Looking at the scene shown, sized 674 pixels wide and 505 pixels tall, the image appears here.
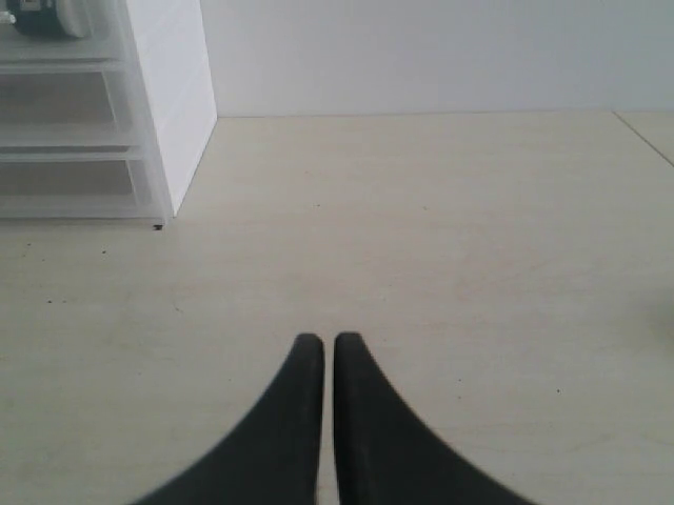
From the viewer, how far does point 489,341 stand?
360 mm

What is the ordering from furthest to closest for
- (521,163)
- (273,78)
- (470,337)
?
(273,78), (521,163), (470,337)

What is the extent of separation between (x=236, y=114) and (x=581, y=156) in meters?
0.420

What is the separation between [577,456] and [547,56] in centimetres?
49.6

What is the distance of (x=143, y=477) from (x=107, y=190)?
272 millimetres

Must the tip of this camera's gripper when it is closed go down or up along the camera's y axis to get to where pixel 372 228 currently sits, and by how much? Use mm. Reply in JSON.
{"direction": "up", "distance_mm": 33}

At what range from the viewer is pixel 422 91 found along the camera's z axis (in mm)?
660

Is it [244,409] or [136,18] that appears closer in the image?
[244,409]

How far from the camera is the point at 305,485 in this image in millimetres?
63

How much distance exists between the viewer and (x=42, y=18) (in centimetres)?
38.0

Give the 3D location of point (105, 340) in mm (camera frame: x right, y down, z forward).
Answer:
(-160, 77, 365)

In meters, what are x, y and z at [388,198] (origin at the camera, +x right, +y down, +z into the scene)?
(0.052, -0.032, 0.515)

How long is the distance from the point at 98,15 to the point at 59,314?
220 millimetres

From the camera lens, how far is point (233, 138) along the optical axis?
2.073ft

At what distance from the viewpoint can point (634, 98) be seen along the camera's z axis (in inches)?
26.25

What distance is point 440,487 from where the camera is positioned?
6.2 centimetres

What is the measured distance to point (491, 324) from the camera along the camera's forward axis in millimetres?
373

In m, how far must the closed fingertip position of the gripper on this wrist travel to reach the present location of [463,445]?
0.211

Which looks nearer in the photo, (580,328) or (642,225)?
(580,328)

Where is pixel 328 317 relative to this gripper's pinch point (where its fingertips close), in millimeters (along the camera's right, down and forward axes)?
(-5, 32, 261)

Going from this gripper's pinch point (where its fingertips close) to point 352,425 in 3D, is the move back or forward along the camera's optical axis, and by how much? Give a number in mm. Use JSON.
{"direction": "back", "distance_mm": 40}

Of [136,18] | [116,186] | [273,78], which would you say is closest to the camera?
[136,18]

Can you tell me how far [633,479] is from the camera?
279 millimetres

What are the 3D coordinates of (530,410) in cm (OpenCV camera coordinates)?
(11.7, 10.9, 31.4)

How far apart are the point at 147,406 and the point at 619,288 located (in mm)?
349

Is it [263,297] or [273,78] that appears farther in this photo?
[273,78]

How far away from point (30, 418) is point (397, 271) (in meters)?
0.269
